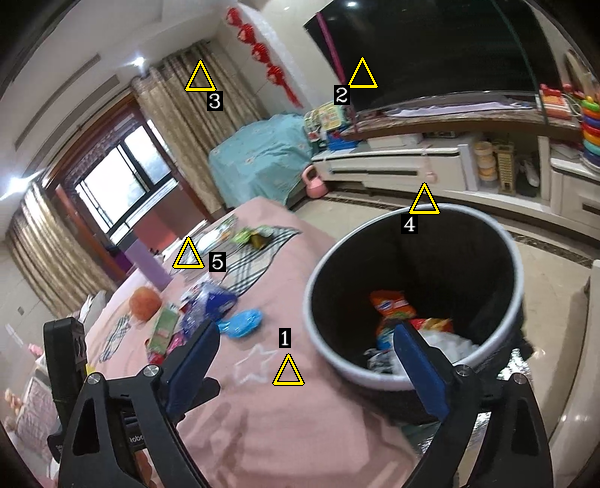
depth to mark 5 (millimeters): 699
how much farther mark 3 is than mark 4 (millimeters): 731
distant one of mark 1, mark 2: mark 2
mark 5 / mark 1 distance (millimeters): 634
